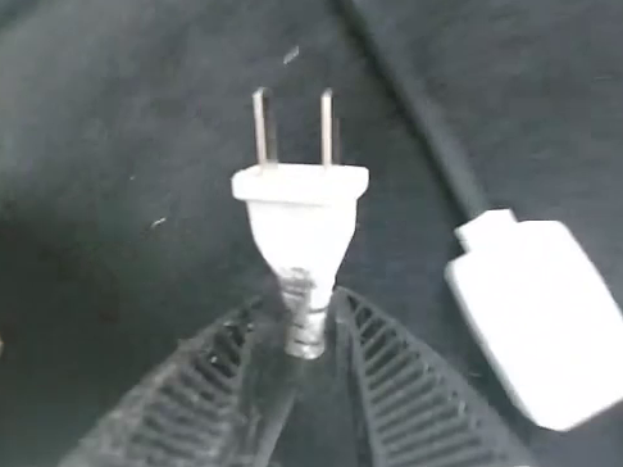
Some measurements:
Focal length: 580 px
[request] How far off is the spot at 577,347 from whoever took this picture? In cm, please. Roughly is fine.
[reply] 14
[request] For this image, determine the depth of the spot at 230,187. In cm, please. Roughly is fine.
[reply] 16
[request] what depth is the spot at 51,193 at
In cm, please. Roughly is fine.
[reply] 16
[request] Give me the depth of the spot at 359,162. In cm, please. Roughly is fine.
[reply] 16
